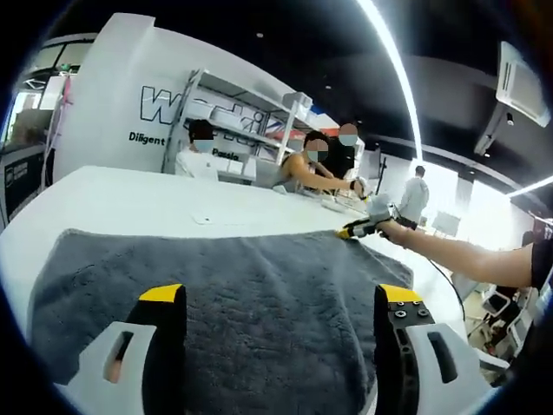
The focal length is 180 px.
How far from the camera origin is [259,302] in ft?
0.61

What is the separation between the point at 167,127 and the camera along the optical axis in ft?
6.46

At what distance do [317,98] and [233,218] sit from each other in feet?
12.88

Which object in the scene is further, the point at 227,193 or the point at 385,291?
the point at 227,193

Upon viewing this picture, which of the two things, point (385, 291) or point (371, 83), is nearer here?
point (385, 291)

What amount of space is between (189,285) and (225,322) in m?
0.06

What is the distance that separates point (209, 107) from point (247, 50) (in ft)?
3.91

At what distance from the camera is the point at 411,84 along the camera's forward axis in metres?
1.93

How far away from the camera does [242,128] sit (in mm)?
2766

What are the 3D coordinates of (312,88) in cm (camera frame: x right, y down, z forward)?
(72.3, -237.6, 309.0)

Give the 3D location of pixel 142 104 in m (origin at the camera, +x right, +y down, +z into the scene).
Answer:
(-1.700, -1.299, 1.591)

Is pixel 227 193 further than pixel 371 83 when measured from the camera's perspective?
No

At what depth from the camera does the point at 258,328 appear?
148mm

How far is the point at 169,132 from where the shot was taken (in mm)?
2014

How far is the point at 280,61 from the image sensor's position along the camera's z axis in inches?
90.60

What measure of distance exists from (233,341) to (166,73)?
110.06 inches

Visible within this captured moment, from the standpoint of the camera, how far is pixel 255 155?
310.5 cm
